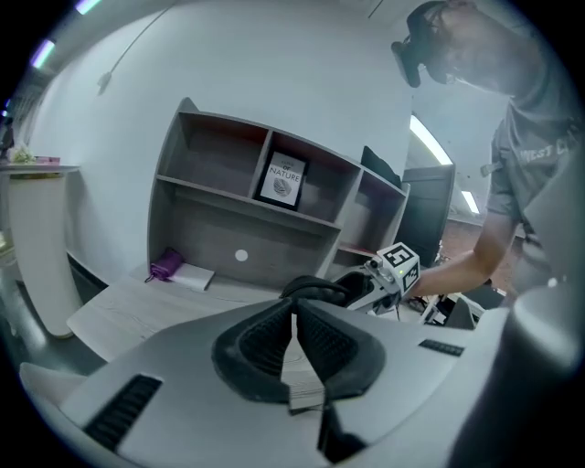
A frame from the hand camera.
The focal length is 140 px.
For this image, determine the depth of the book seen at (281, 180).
around 45.8 centimeters
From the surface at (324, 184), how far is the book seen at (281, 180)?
around 17.3 centimeters
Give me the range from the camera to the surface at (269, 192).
around 44.7 centimeters
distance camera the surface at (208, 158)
around 41.4 centimeters
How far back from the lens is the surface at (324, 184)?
around 51.7 centimeters
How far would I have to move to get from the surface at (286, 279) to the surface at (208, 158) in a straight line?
around 56.4 centimeters
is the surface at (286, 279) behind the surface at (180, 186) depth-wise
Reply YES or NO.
YES
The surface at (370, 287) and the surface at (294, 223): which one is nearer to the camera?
the surface at (370, 287)
